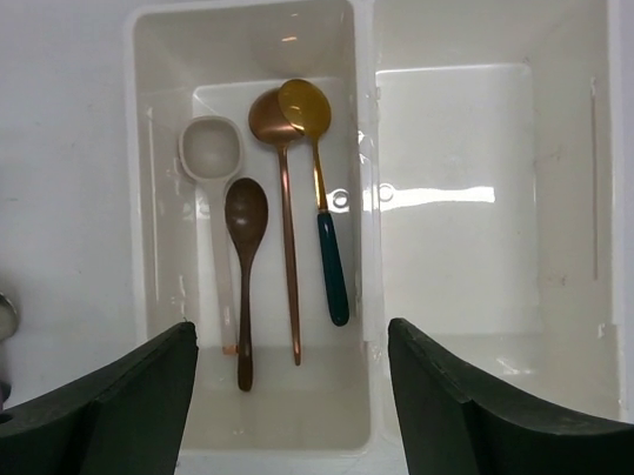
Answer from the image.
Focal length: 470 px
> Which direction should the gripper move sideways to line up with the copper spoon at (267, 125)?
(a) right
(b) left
(b) left
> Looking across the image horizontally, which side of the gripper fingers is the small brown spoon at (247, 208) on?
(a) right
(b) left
(b) left
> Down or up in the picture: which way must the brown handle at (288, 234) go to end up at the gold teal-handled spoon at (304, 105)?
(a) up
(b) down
(a) up
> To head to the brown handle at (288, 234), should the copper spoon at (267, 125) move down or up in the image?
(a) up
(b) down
(b) down
